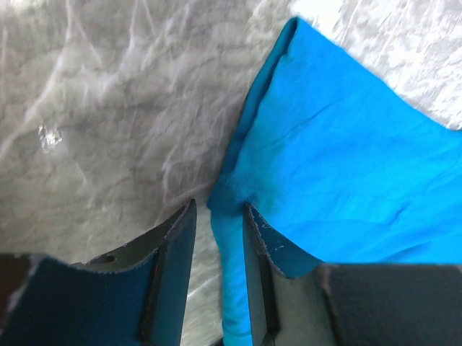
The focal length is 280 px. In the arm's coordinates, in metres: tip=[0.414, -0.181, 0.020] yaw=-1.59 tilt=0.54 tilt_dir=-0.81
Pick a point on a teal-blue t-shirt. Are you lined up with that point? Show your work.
Teal-blue t-shirt: pixel (332, 158)
Where the gripper would land: (214, 202)
Error right in the picture ≈ 0.072 m
Error up in the picture ≈ 0.016 m
Picture right, in the arm's axes = (cos(yaw), sin(yaw)) = (cos(-1.59), sin(-1.59)) = (-0.019, -1.000)
Picture up, in the arm's axes = (-sin(yaw), cos(yaw)) = (1.000, -0.019)
Move = error right × picture right + error up × picture up = 0.072 × (-0.019, -1.000) + 0.016 × (1.000, -0.019) = (0.015, -0.072) m
Target = tip + move = (0.414, -0.181) + (0.015, -0.072) = (0.429, -0.253) m
Length of the move = √(0.015² + (-0.072)²) = 0.074 m
Lined up (within 0.02 m)? 0.074 ≥ 0.02, so no
